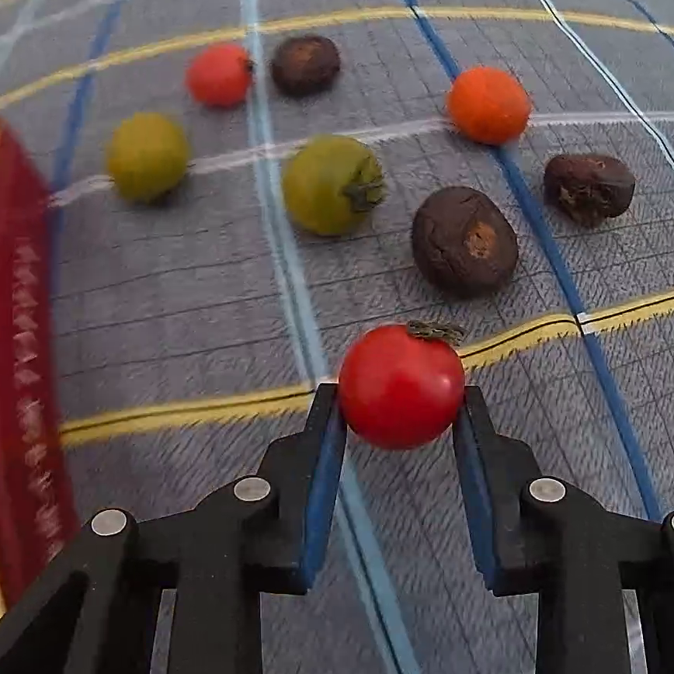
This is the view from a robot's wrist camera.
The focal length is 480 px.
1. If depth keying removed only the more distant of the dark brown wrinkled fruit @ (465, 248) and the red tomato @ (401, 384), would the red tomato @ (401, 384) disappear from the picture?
no
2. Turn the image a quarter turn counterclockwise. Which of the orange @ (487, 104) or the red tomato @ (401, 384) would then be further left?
the orange
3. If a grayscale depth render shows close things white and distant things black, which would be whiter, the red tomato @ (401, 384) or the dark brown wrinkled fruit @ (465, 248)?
the red tomato
